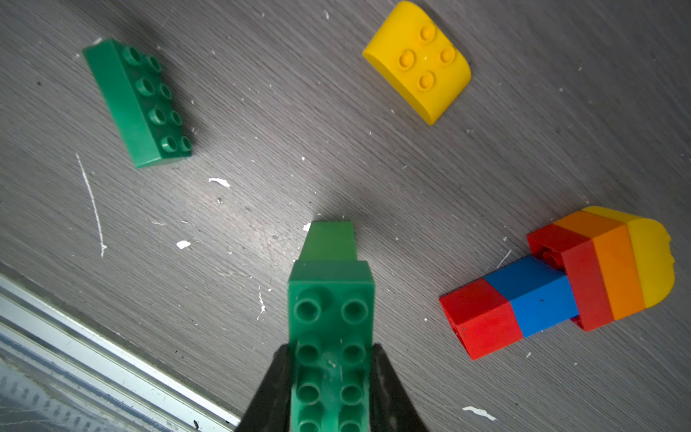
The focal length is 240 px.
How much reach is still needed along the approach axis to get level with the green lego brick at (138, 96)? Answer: Estimated 0.091 m.
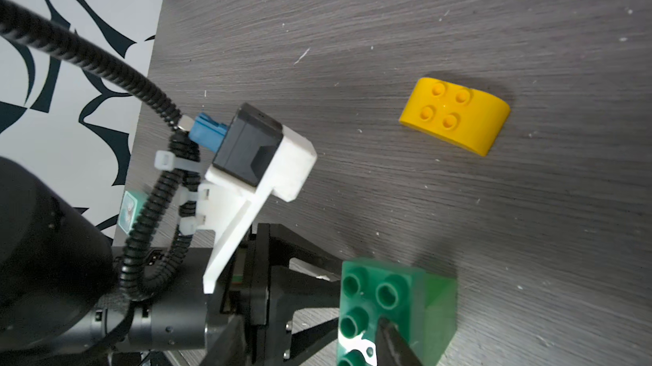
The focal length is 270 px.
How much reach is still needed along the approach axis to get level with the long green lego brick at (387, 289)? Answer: Estimated 0.016 m.
